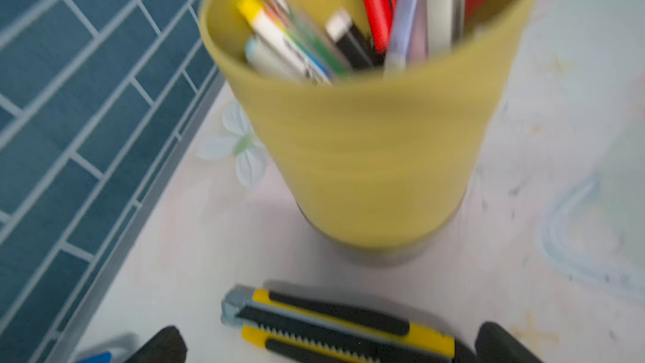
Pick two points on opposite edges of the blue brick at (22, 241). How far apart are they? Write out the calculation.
Real span ≈ 3.2 cm
Opposite edges: (11, 232), (43, 258)
Apparent span = sqrt((43 - 11)^2 + (258 - 232)^2) = 41 px
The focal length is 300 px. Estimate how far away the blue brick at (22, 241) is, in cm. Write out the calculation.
Depth = focal length * real span / apparent span = 300 * 3.2 / 41 = 23.4 cm
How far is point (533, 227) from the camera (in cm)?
19.8
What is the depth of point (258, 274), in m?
0.217
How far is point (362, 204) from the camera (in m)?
0.126
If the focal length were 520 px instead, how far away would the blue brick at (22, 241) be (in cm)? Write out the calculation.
Depth = focal length * real span / apparent span = 520 * 3.2 / 41 = 40.6 cm
